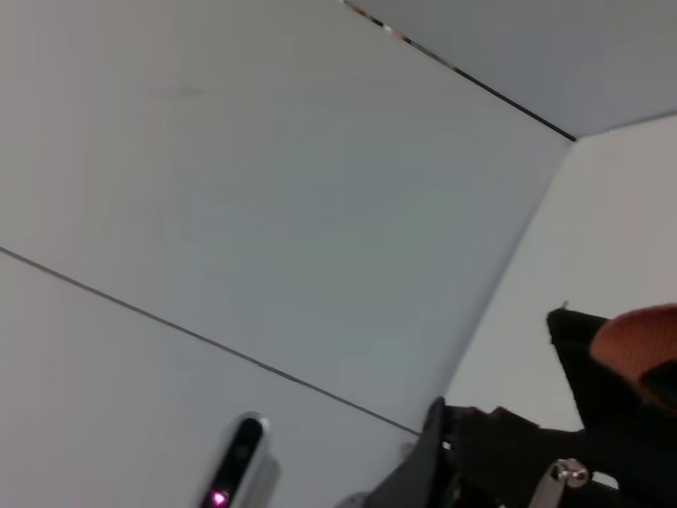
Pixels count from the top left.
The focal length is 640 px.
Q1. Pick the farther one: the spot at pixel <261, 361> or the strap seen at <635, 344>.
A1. the spot at pixel <261, 361>

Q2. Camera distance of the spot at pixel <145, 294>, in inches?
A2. 27.0 in

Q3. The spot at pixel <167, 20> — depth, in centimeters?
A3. 66.1 cm

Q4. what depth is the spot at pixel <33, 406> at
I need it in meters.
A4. 0.671 m

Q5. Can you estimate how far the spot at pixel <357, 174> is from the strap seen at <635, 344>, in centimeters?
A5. 51.9 cm

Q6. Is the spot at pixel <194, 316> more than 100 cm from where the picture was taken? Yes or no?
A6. no

